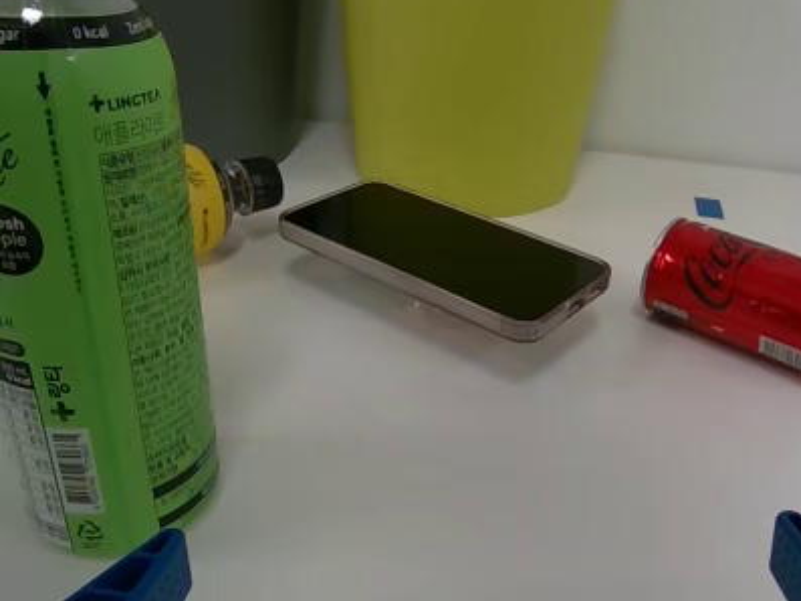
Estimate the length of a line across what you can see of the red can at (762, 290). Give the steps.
Actual span ≈ 5.1 cm
Opposite edges: (743, 348), (776, 249)
Span in the image = √((776 - 743)² + (348 - 249)²) = 104 px
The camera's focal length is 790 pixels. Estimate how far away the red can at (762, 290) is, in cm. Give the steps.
Depth = focal length × actual span / span in the image = 790 × 5.1 / 104 = 38.7 cm
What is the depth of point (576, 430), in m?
0.337
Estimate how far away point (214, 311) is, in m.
0.397
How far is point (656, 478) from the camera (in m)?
0.314
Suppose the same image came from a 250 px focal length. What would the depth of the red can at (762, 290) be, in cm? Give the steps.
Depth = focal length × actual span / span in the image = 250 × 5.1 / 104 = 12.3 cm
